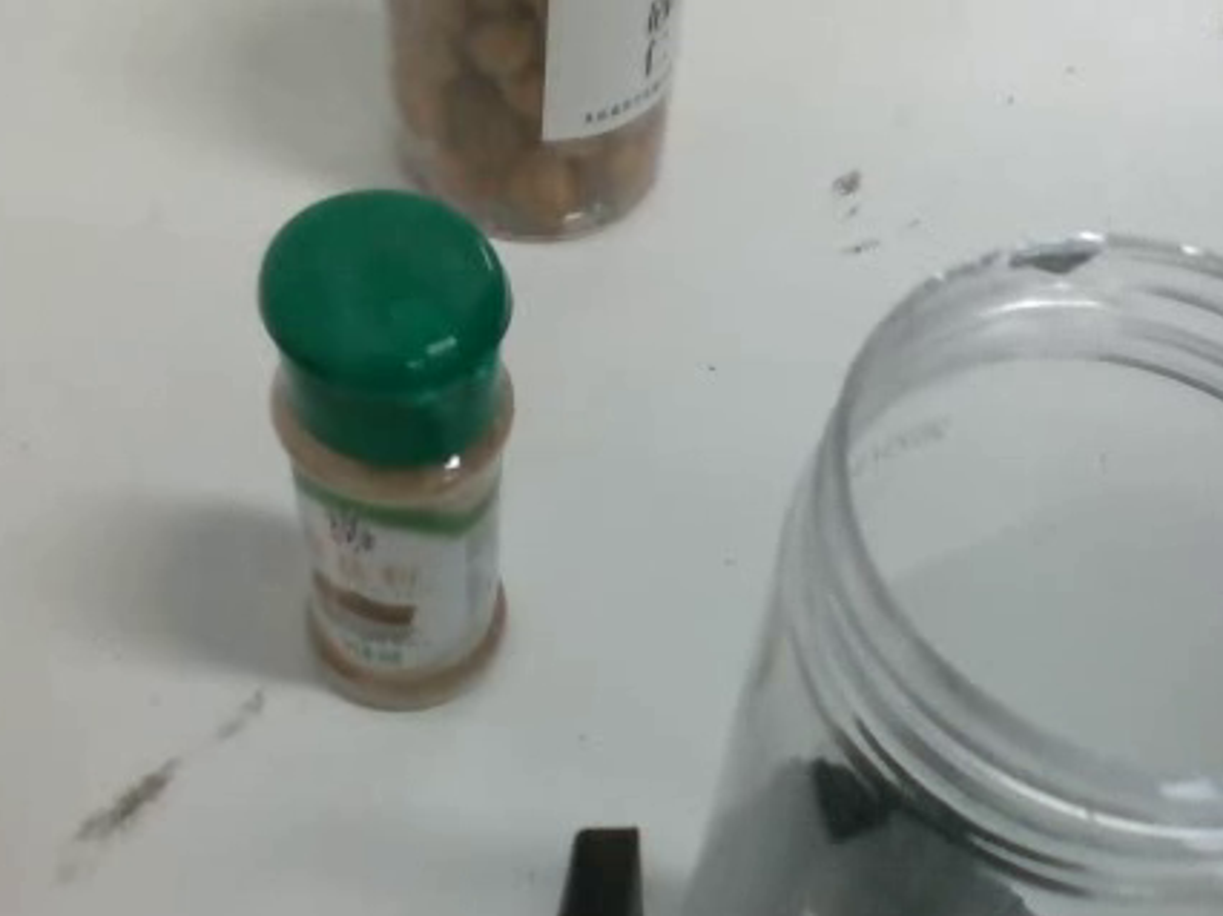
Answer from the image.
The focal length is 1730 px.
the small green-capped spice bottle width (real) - 3.4cm
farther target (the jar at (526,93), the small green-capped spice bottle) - The jar
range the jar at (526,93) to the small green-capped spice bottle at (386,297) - 12.5cm
